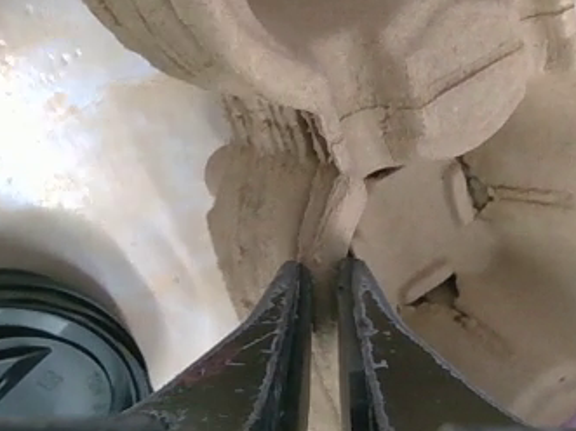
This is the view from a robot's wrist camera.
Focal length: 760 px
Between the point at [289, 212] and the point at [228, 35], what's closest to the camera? The point at [228, 35].
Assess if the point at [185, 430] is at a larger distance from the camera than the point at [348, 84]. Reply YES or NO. NO.
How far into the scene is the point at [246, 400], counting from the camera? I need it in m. 0.082 m.
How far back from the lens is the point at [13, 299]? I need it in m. 0.227 m.
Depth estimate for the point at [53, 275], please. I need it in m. 0.251 m.
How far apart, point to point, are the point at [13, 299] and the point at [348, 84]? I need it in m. 0.134 m.
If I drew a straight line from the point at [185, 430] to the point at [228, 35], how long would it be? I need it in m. 0.075 m.
